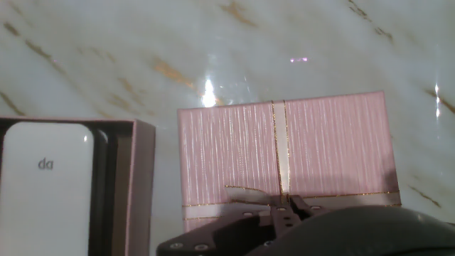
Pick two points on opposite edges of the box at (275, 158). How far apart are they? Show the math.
Real size ≈ 11.2 cm
Endpoints: (181, 170), (391, 145)
Size in the image = √((391 − 181)² + (170 − 145)²) = 211 px
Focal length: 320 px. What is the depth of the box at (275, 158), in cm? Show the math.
Depth = focal length × real size / size in the image = 320 × 11.2 / 211 = 17.0 cm
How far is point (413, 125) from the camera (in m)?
0.351
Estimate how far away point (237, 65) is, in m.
0.347
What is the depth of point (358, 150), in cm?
17.0
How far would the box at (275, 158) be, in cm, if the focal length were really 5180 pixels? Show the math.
Depth = focal length × real size / size in the image = 5180 × 11.2 / 211 = 275.0 cm
